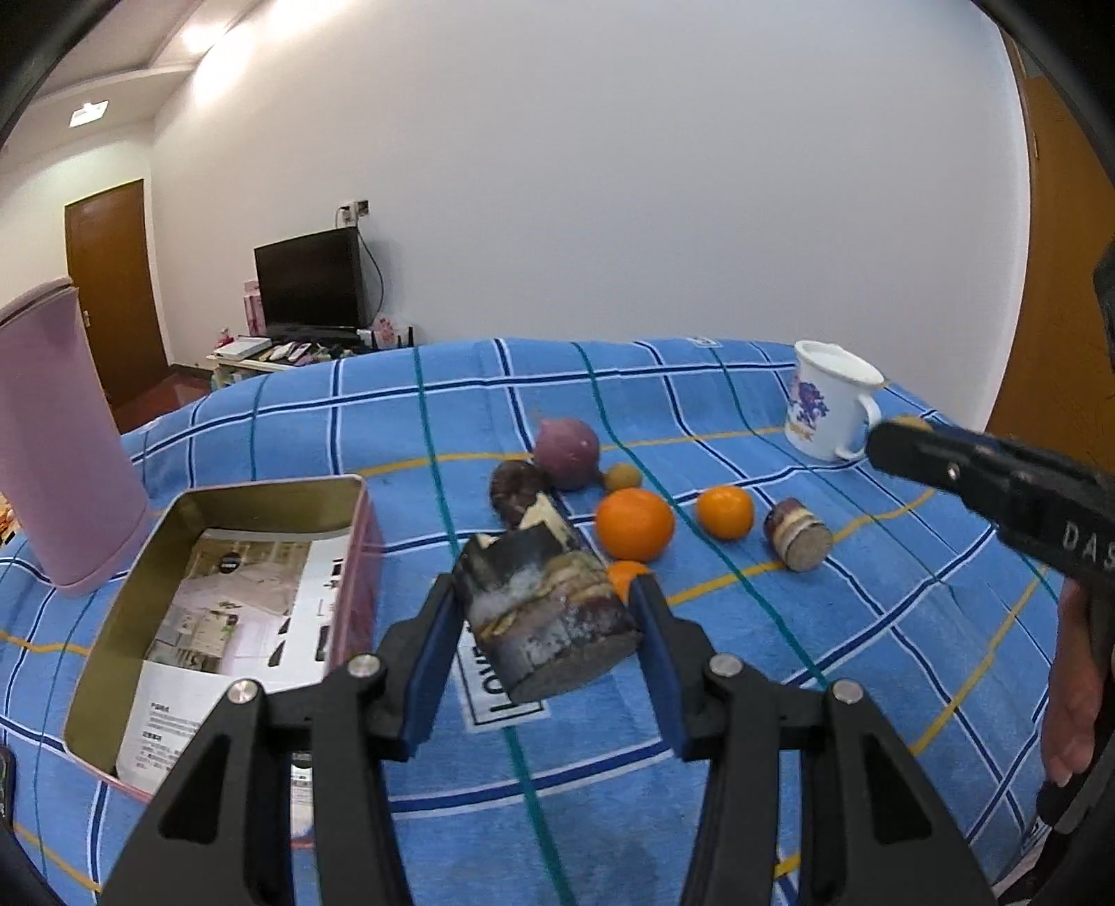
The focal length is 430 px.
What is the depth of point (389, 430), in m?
0.33
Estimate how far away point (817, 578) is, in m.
0.23
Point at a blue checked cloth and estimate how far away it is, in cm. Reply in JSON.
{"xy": [870, 627], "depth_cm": 19.3}
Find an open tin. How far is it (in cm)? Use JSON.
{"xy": [231, 516], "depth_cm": 23.3}
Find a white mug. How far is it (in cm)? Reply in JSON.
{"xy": [828, 401], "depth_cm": 32.5}
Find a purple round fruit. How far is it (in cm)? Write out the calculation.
Position in the image: (566, 451)
Edge pixels: (566, 417), (566, 490)
Span in pixels = 490 - 417 = 73 px
Actual span ≈ 5.0 cm
Depth = focal length × actual span / span in pixels = 430 × 5.0 / 73 = 29.5 cm
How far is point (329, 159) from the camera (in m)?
1.31
